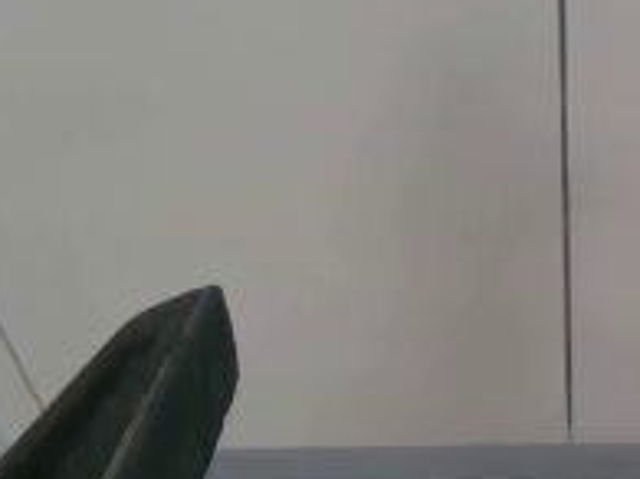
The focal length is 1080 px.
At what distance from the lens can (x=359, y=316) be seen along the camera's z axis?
804mm

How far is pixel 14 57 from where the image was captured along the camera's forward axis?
0.709 meters

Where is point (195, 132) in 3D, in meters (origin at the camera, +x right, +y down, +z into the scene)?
(-0.074, -0.067, 0.724)

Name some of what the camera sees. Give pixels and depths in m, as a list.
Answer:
- cabinet doors (562, 60): 0.646 m

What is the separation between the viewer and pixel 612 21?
62.4 centimetres

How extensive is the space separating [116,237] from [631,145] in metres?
0.360

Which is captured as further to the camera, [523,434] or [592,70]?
[523,434]

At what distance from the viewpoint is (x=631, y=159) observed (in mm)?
680

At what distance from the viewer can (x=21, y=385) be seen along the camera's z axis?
89.5 cm

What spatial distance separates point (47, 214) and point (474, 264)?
0.955 feet

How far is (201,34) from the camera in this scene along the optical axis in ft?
2.223

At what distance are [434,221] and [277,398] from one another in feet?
0.731

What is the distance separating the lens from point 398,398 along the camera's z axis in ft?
2.797

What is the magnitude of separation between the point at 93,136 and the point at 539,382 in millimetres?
367

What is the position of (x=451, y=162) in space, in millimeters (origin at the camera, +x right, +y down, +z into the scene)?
(88, -51, 706)

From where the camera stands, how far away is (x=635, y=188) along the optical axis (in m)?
0.694

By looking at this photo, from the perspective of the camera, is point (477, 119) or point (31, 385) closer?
point (477, 119)
